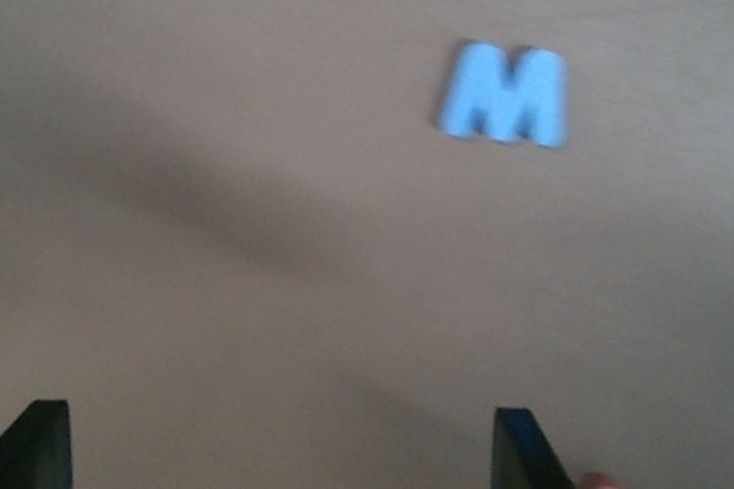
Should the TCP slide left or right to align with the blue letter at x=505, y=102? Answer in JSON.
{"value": "right"}
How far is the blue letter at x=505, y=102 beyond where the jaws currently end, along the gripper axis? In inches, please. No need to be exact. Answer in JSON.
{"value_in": 3}
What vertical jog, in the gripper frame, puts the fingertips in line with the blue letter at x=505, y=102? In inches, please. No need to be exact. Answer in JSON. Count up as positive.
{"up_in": 3}
